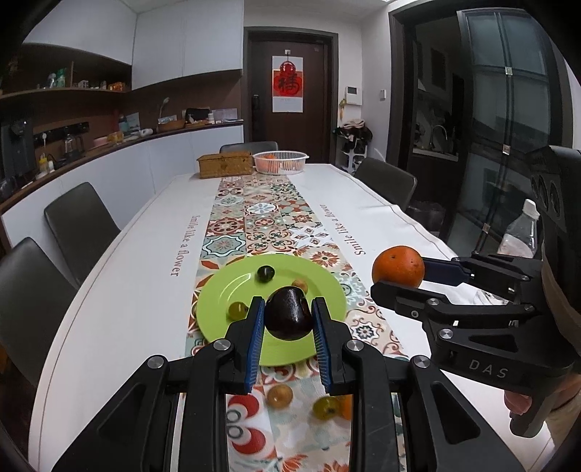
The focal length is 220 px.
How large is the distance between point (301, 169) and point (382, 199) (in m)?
0.45

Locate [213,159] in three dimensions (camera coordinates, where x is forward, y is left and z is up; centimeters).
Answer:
(93.6, 34.4, 40.0)

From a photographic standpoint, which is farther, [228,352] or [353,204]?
[353,204]

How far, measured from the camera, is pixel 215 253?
0.45 m

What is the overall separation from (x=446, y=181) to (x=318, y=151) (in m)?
1.56

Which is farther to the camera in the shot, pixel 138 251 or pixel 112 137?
pixel 112 137

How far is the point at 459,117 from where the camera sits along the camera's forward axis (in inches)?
80.19

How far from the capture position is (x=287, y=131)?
221.1 cm

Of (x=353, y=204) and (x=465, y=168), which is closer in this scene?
(x=353, y=204)

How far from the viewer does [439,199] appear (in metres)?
2.11

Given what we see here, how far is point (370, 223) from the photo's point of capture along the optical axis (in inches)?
22.59

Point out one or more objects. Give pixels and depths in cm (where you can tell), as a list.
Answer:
- wicker box [225,165]: 95.6 cm
- brown fruit [279,396]: 19.2 cm
- water bottle [519,232]
- green plate [221,308]: 31.3 cm
- white basket [279,162]: 93.3 cm
- long white table [126,261]: 42.1 cm

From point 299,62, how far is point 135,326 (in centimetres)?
261.9

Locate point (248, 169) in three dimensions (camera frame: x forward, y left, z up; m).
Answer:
(0.986, 0.181, 0.359)

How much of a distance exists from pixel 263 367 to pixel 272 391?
4.9cm

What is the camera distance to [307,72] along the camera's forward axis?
1.87m

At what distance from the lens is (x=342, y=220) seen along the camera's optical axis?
0.59 metres

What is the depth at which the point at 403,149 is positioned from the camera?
1696 mm
